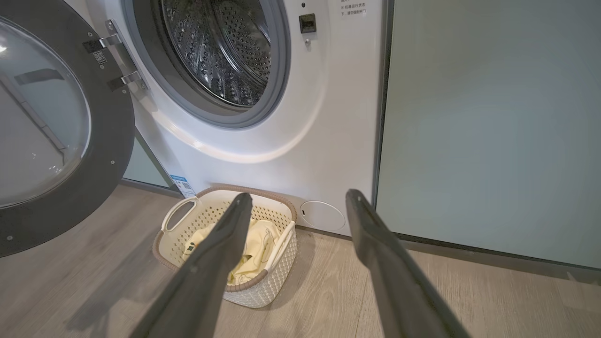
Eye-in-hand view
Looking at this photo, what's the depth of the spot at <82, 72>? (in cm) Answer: 39.6 cm
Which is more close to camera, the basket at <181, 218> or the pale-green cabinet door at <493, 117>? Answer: The pale-green cabinet door
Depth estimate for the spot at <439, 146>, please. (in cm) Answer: 33.4 cm
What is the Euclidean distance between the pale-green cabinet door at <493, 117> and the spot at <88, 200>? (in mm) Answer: 707 mm
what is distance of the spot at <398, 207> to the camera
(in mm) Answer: 441 mm
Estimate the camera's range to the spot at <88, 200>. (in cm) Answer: 45.2 cm
